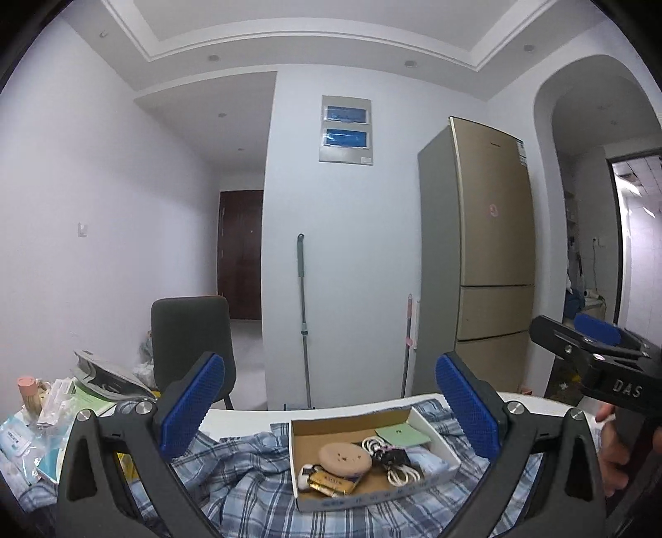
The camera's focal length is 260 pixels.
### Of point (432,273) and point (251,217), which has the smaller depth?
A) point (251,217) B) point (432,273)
B)

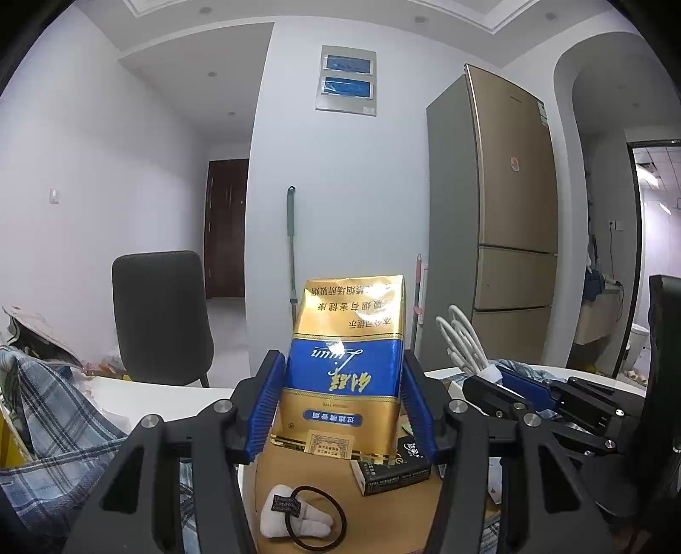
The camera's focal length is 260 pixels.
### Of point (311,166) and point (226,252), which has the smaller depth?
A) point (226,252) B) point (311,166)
B)

